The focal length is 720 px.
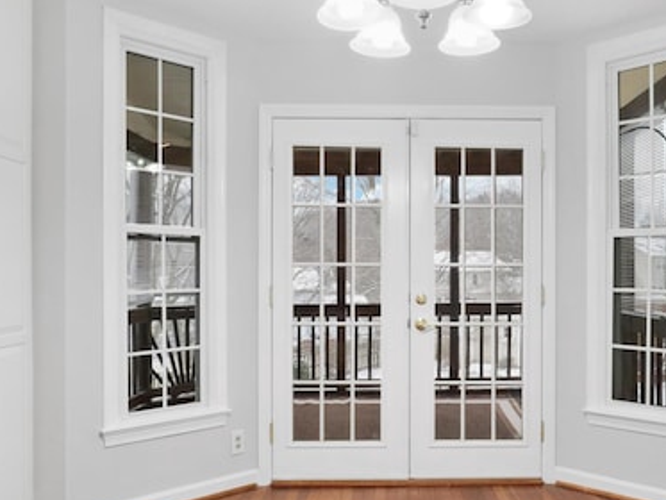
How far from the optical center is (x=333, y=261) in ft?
13.9

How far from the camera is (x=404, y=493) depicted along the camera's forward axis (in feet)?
12.9

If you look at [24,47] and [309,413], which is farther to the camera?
[309,413]

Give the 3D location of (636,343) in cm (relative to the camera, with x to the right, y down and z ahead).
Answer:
(168, 52, 379)

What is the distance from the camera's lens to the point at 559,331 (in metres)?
4.08

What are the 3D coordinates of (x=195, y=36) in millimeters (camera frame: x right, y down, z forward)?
(-735, -1153, 4075)

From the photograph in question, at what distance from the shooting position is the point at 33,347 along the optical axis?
3501 millimetres

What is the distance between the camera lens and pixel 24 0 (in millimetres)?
3503

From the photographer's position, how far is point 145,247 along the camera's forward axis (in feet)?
12.8

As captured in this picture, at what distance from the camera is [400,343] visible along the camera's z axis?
4.18 m

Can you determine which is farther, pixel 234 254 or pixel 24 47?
pixel 234 254

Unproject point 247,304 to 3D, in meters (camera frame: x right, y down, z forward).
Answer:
(-0.49, 0.32, 4.19)

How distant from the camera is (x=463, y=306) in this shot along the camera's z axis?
4.16 metres

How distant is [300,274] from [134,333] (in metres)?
0.98

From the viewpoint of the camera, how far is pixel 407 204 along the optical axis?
13.8 feet

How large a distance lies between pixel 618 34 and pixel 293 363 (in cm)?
260

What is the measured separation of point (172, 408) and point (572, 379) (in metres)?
2.26

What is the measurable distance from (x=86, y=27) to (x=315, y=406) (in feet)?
7.62

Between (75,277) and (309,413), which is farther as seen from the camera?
(309,413)

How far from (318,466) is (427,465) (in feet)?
2.10

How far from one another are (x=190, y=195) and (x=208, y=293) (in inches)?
21.7
